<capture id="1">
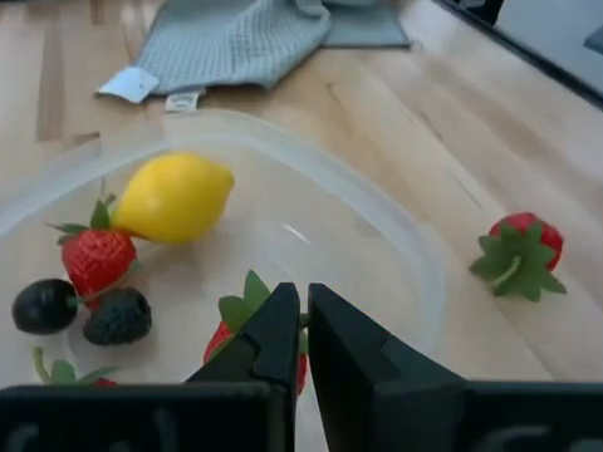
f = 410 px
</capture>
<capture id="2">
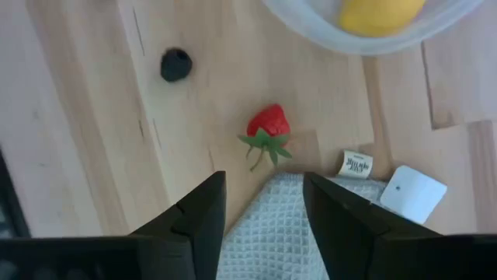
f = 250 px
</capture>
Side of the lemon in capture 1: left.
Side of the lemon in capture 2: right.
